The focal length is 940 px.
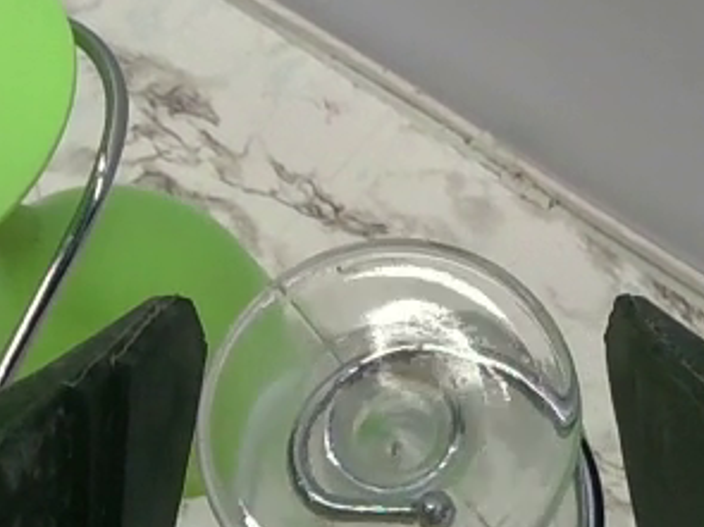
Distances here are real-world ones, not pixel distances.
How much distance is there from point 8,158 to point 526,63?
0.357m

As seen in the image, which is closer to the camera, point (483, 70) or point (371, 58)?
point (483, 70)

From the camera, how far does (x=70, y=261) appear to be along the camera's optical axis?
0.551 feet

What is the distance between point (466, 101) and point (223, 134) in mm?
146

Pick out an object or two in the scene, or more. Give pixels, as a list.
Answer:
- clear wine glass (394, 428)

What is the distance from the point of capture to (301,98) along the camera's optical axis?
57.0 centimetres

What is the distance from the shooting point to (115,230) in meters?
0.249

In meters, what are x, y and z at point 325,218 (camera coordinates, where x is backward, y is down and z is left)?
(-0.536, -0.026, 0.014)

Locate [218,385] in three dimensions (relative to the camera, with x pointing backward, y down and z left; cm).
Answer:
(-14.7, 1.8, 2.0)

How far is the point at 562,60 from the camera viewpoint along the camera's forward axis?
45.2cm

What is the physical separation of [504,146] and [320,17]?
5.66 inches

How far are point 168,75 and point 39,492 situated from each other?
51.2 centimetres

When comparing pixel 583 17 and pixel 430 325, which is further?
pixel 583 17

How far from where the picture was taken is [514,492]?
0.436 ft

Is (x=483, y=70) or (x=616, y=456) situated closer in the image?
(x=616, y=456)

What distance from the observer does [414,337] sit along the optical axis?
14.4 cm

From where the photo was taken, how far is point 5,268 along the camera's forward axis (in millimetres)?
219

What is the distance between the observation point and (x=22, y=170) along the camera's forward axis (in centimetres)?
15.8
